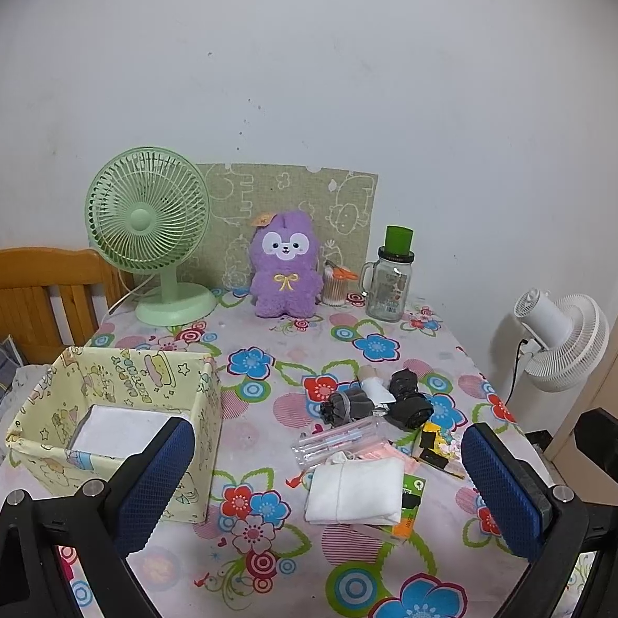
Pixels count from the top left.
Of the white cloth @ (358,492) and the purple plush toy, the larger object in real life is the purple plush toy.
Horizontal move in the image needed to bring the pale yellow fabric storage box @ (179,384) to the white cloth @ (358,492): right.
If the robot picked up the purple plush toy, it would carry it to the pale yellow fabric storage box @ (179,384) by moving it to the left in the frame.
